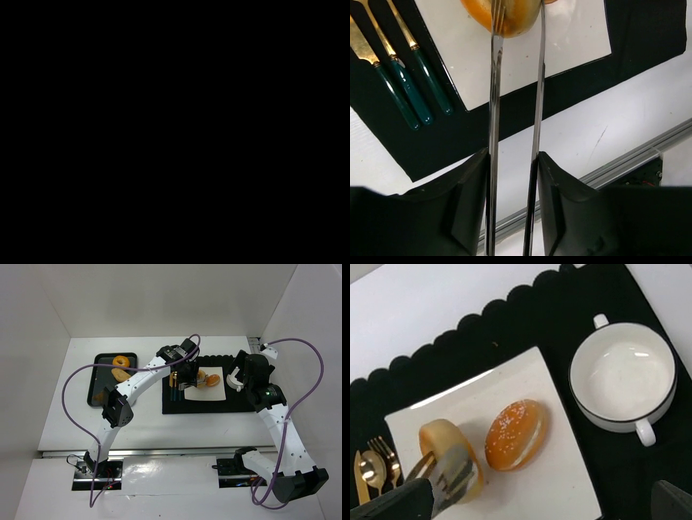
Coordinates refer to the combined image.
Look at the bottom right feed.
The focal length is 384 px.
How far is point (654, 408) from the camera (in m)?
0.364
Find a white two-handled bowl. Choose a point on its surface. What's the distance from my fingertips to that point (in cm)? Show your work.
Where the fingertips would meet: at (539, 489), depth ≈ 14.9 cm
White two-handled bowl: at (624, 380), depth ≈ 42.1 cm
Forward = object depth - fingertip depth = 42.1 - 14.9 = 27.2 cm
Right of the fingertips ≈ 8.3 cm
Down from the fingertips ≈ -8.5 cm
Straight-line distance = √(forward² + right² + down²) = √(27.2² + 8.3² + (-8.5)²) = 29.7 cm
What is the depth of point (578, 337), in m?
0.454
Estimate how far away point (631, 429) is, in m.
0.390
